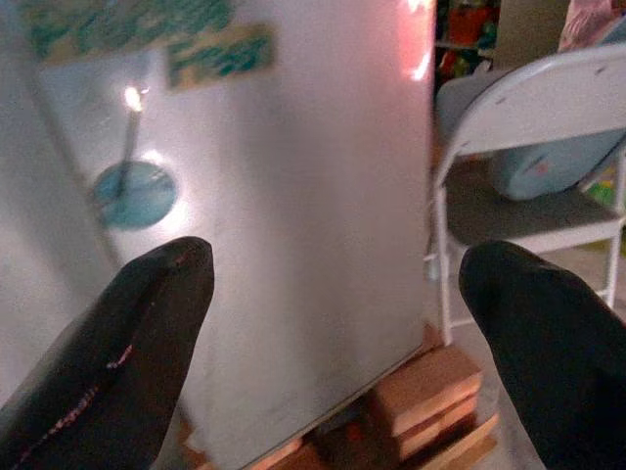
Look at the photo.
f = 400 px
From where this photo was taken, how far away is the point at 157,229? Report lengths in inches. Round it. 16 inches
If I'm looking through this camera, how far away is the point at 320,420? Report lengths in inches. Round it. 27 inches
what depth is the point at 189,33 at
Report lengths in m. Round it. 0.35 metres
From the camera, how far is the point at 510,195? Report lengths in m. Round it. 0.86 metres
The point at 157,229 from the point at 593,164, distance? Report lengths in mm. 889 millimetres
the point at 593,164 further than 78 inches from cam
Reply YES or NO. NO
